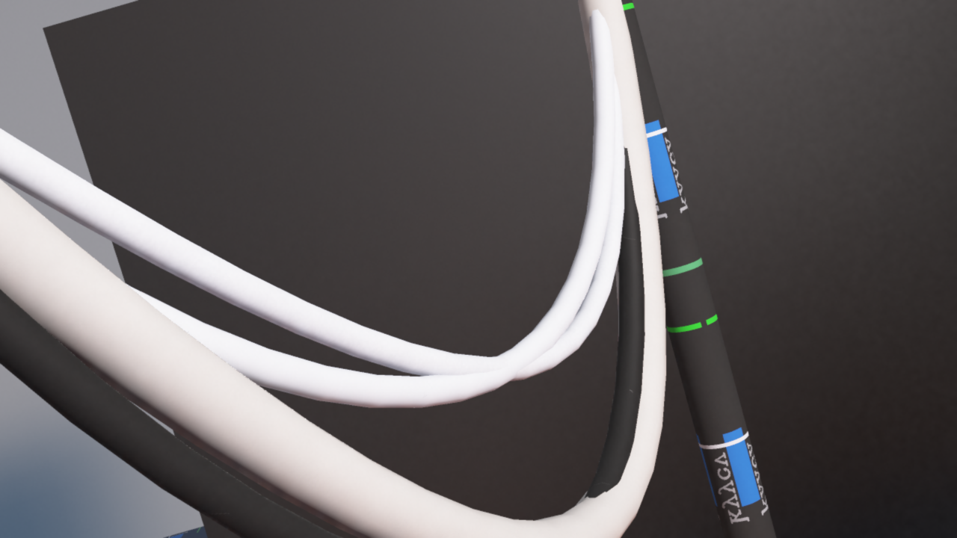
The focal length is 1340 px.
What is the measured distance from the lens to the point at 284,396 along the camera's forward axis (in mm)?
852

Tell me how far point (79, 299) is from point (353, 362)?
2.207 ft

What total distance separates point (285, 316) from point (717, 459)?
0.725 feet

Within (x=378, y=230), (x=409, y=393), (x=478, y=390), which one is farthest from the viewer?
(x=378, y=230)

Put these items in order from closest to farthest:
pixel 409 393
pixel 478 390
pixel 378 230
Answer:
1. pixel 409 393
2. pixel 478 390
3. pixel 378 230

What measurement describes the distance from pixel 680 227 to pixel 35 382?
258 mm

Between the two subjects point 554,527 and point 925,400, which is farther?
point 925,400

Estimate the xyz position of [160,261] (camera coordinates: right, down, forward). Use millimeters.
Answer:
(-49, -1, 204)

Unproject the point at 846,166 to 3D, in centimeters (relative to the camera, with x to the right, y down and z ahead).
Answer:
(23.2, -6.5, 84.3)

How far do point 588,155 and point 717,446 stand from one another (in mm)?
444

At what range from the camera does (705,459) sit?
41.8 centimetres

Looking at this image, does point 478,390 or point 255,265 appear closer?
point 478,390

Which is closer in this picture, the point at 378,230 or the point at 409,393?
the point at 409,393

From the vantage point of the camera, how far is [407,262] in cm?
84.4

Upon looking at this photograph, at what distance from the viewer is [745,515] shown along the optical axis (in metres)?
0.415

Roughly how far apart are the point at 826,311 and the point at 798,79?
0.488 feet

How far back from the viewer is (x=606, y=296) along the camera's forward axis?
0.351 m

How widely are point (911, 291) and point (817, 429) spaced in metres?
0.107

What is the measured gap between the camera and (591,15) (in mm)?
393

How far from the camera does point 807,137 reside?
84.0 centimetres

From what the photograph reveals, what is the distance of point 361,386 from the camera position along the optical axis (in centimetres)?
24.1

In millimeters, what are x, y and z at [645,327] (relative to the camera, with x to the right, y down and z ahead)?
(46, 16, 370)

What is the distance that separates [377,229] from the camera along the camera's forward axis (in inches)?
33.11
